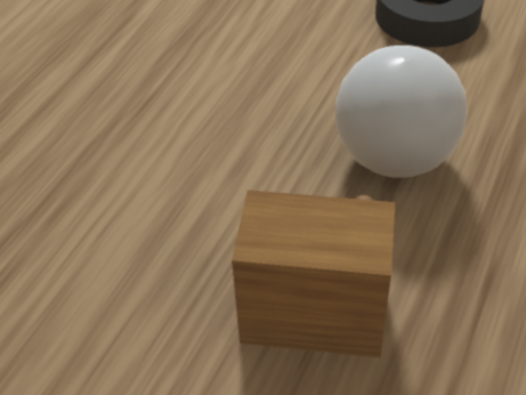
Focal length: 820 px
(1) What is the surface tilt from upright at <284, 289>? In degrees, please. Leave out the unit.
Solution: 0
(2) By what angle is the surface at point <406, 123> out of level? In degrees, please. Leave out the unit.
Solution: 61
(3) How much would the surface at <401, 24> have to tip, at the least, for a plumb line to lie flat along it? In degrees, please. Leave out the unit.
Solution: 0
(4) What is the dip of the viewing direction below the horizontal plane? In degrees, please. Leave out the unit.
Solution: 47
